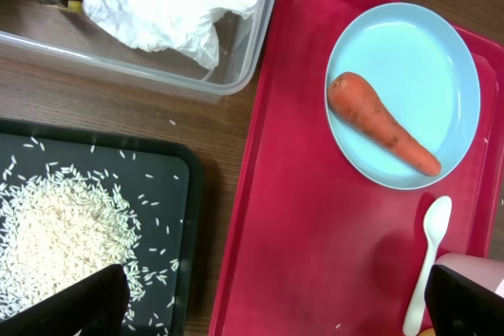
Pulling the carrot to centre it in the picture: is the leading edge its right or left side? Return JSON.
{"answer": "left"}
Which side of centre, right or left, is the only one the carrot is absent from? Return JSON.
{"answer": "left"}
